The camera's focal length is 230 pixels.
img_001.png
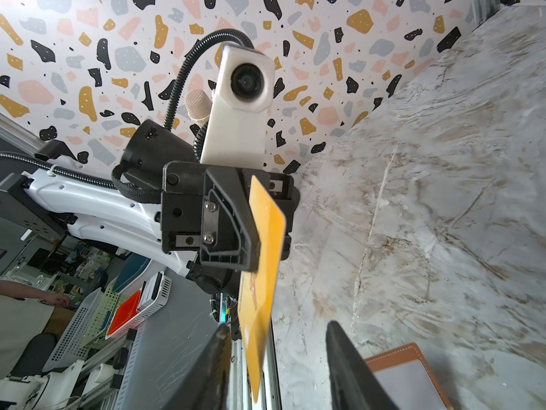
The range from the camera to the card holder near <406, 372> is 24.4cm.
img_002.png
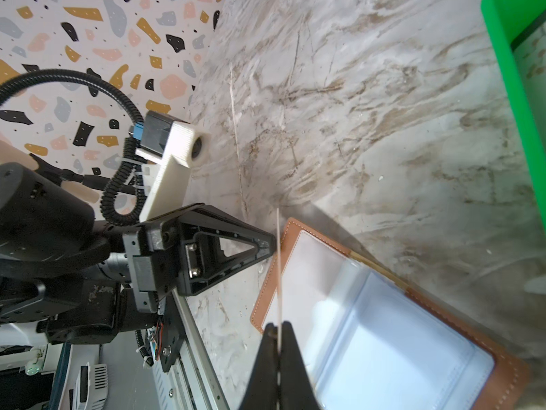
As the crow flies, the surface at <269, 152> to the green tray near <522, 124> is 22.2cm.
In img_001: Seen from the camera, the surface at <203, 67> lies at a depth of 54.8cm.
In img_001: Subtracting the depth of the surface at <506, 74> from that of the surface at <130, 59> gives 13.2cm.
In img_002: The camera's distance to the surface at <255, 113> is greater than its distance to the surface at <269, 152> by 4.3cm.
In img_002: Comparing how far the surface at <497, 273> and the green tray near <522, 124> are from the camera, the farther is the surface at <497, 273>.
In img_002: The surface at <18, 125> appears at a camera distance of 46.9cm.
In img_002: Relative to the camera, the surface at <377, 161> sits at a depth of 17.9cm.
